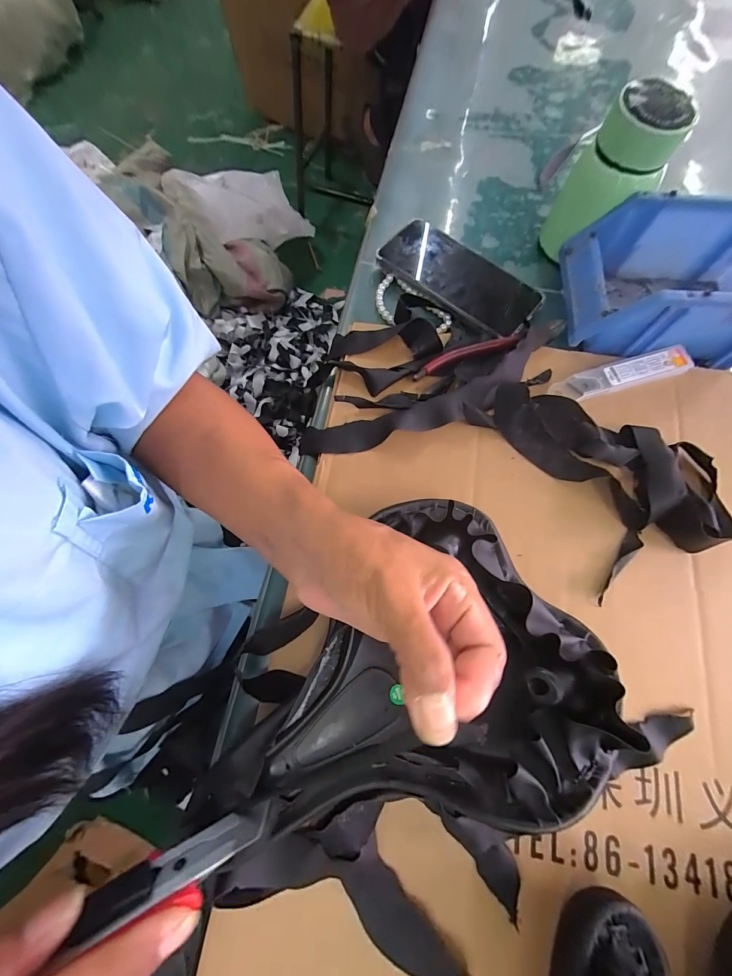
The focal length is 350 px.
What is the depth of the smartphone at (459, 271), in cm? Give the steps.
Edges: (391, 238), (526, 324)
True size across the view ≈ 15.9 cm
Size in the image = √((526 - 391)² + (324 - 238)²) = 160 px
Distance from the camera = focal length × true size / size in the image = 350 × 15.9 / 160 = 34.8 cm
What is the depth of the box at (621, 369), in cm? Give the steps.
Edges: (549, 393), (690, 357)
True size across the view ≈ 13.0 cm
Size in the image = √((690 - 549)² + (393 - 357)²) = 146 px
Distance from the camera = focal length × true size / size in the image = 350 × 13.0 / 146 = 31.2 cm
